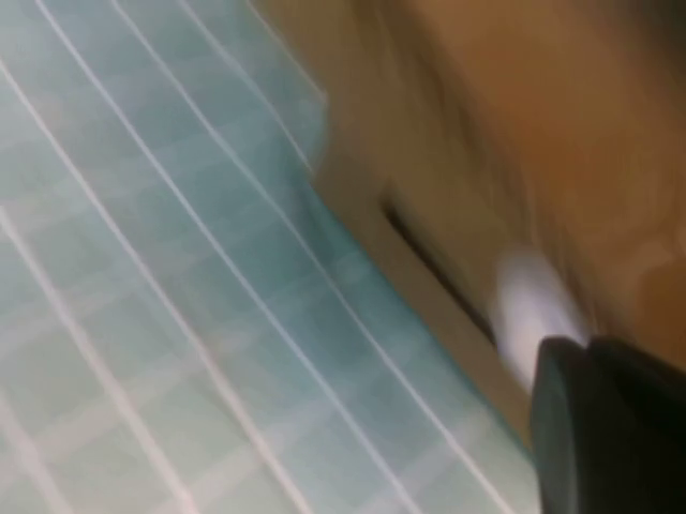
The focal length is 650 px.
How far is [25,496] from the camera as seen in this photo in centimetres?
26.3

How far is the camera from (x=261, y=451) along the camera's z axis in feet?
0.999

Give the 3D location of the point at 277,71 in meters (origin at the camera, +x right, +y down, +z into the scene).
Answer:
(-0.042, -0.140, 0.470)

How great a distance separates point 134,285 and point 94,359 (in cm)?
4.6

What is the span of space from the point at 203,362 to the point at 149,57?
8.93 inches

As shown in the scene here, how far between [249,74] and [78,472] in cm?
29.2

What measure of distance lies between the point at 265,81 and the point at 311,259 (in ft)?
0.507

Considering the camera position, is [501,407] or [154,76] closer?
[501,407]

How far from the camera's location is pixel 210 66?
450 mm

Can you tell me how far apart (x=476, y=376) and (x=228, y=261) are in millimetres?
149

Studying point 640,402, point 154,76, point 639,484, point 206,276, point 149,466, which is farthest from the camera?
point 154,76

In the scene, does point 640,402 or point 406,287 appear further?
point 406,287

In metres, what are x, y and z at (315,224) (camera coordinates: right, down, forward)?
(-0.012, -0.025, 0.396)

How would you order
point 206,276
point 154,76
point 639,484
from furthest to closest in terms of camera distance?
point 154,76
point 206,276
point 639,484

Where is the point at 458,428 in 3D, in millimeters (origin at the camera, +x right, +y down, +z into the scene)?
(65, 87, 342)

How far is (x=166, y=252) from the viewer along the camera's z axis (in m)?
0.352

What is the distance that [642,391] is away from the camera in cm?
9.5

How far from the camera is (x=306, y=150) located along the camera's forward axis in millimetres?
433

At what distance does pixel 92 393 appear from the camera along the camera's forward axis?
0.296 m

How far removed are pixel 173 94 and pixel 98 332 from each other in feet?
0.591

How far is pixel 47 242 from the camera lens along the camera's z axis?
333mm

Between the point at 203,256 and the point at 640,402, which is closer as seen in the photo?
the point at 640,402

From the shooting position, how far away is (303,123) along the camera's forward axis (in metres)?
0.447
